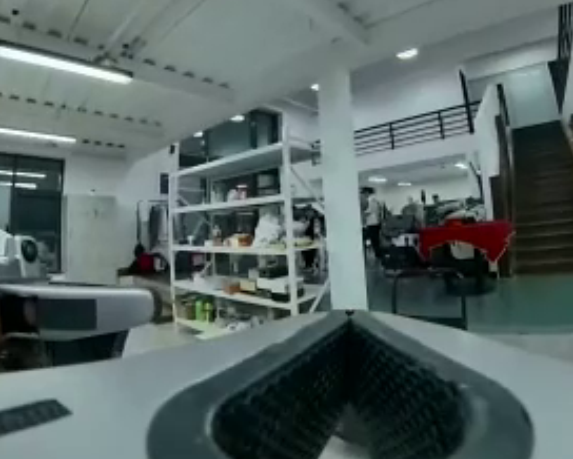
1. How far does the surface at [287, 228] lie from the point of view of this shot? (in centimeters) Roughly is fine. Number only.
248
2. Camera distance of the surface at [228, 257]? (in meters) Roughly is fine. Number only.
4.40
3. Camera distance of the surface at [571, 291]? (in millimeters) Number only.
2288
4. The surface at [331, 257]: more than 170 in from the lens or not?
No
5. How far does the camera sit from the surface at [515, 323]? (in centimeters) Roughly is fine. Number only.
206
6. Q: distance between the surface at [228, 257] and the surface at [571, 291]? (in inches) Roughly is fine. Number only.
156
